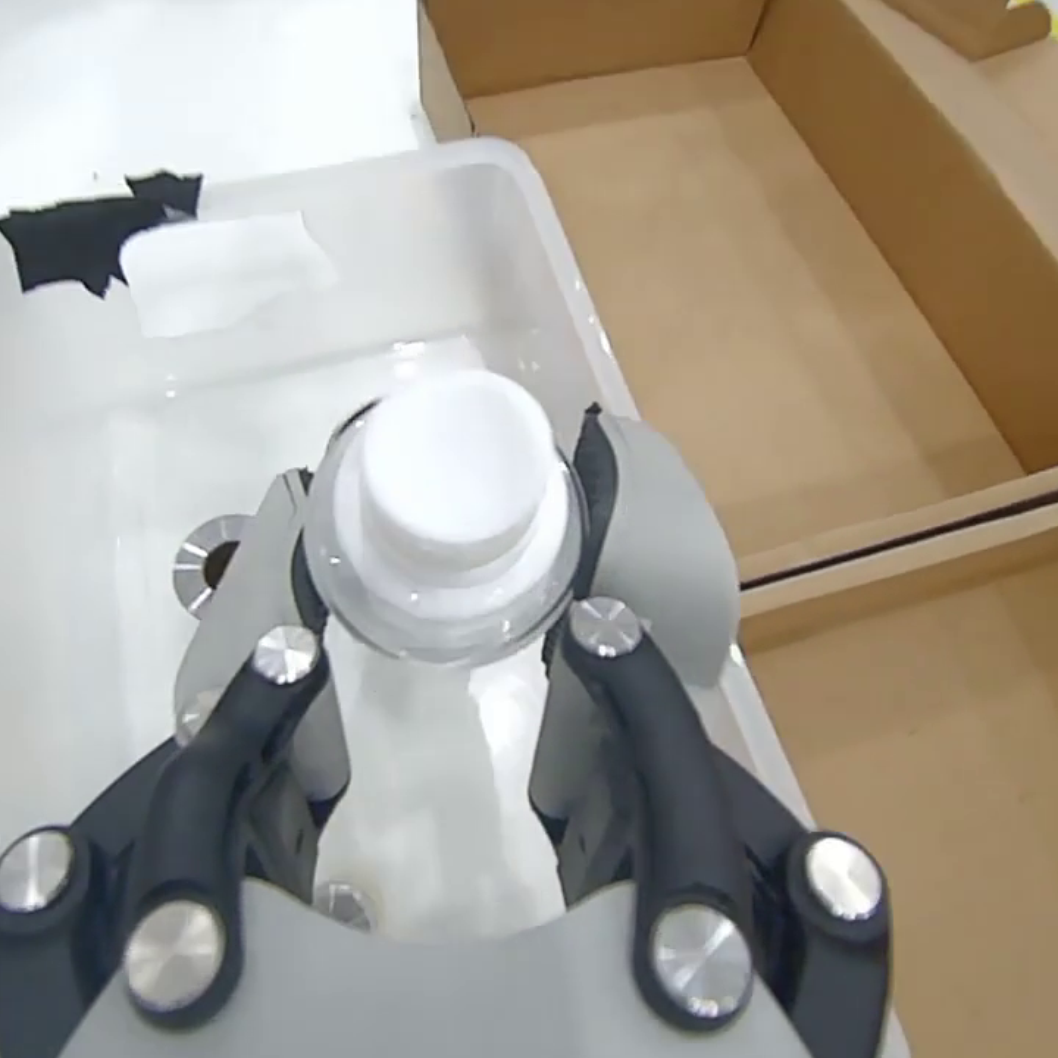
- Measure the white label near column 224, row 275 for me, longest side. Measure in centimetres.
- Estimated 7.1 centimetres.
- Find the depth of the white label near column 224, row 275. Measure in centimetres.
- I'd say 26.3 centimetres.
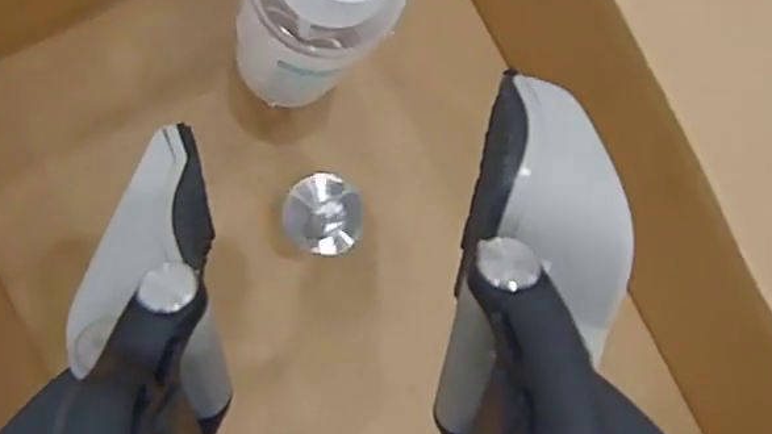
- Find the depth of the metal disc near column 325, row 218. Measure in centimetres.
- I'd say 23.4 centimetres.
